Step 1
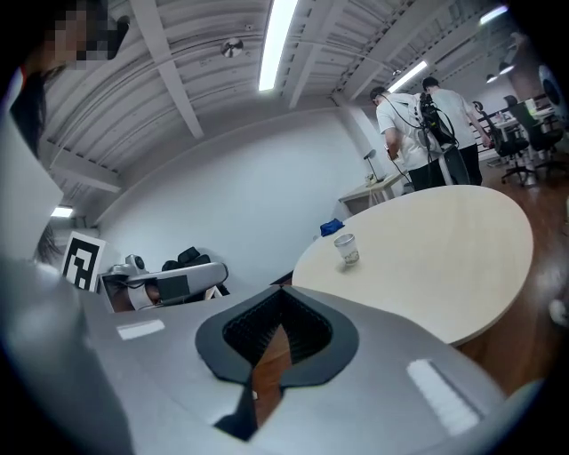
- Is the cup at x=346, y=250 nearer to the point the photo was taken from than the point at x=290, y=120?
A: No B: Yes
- B
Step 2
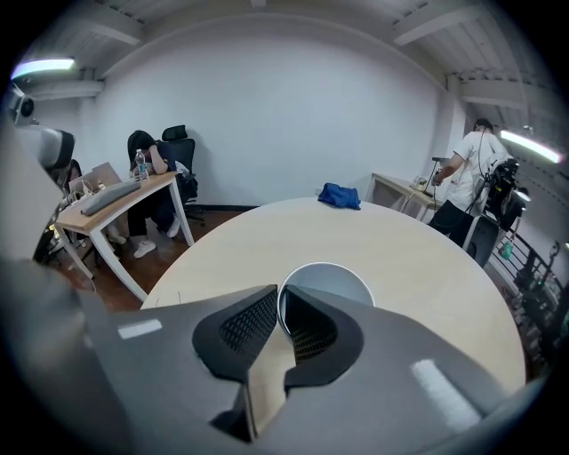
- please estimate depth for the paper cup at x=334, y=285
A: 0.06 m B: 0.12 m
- B
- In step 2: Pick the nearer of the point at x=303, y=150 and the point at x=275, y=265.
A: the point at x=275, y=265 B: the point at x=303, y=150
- A
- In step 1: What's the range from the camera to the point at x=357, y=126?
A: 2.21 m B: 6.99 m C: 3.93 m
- A
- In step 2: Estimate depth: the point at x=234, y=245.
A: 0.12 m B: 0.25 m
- B
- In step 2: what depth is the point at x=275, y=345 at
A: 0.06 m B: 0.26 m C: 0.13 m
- C
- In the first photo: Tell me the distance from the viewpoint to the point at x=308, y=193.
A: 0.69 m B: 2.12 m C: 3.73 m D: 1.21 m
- B
